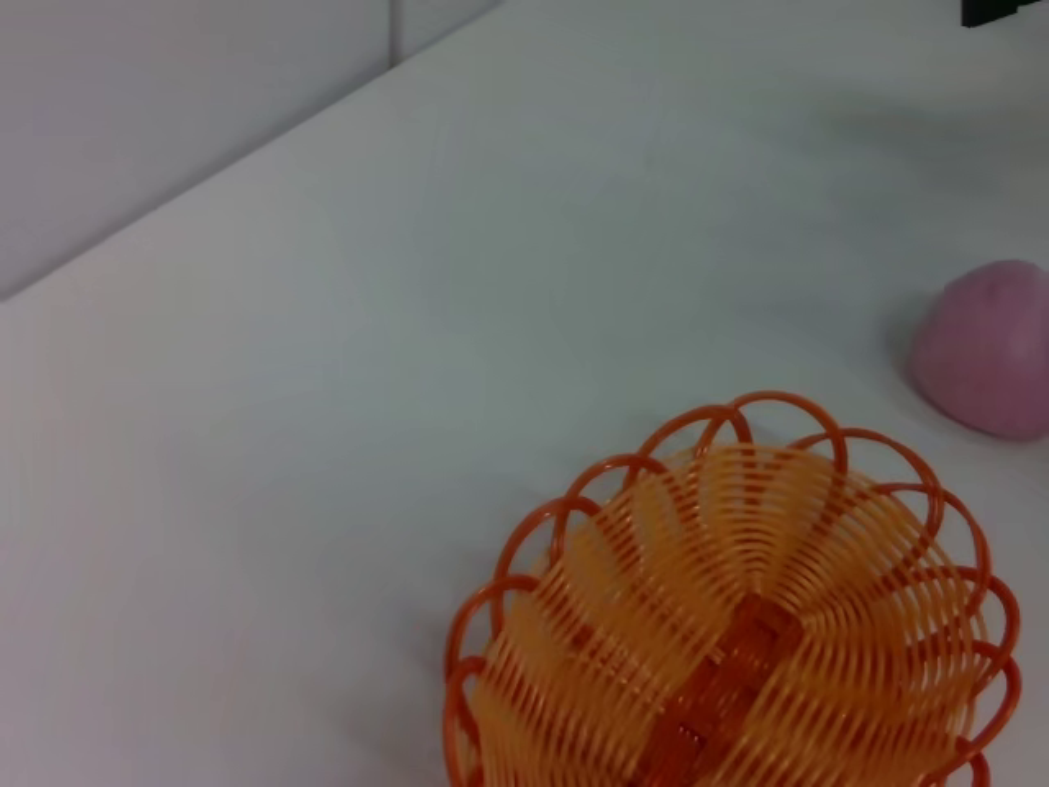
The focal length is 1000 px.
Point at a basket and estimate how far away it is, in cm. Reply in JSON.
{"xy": [748, 622], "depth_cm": 29.5}
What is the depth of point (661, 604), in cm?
29.3
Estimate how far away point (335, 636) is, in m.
0.29
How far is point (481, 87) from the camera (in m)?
0.52
